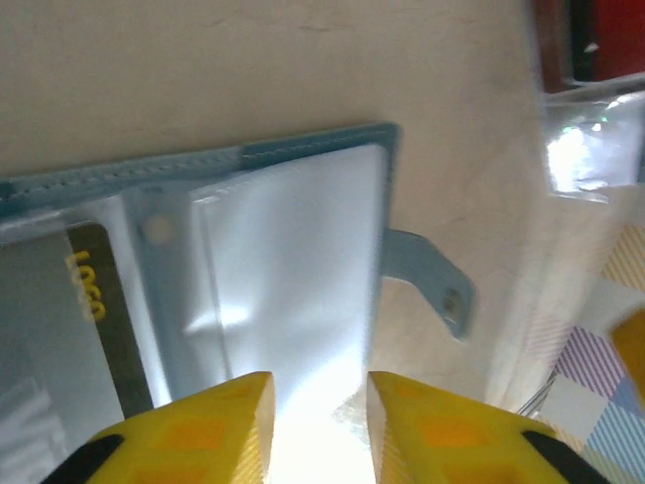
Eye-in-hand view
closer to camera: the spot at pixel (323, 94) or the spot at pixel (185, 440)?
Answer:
the spot at pixel (185, 440)
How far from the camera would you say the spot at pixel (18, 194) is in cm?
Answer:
6.9 centimeters
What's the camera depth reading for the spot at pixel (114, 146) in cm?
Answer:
7.8 centimeters
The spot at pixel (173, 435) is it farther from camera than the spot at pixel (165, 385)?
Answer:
no
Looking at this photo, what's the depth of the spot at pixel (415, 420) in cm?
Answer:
6.7 centimeters
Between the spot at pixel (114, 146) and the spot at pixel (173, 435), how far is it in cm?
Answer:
5.5 centimeters
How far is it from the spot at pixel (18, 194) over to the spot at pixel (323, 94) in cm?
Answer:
7.4 centimeters
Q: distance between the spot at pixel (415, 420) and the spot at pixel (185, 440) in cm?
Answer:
3.8 centimeters
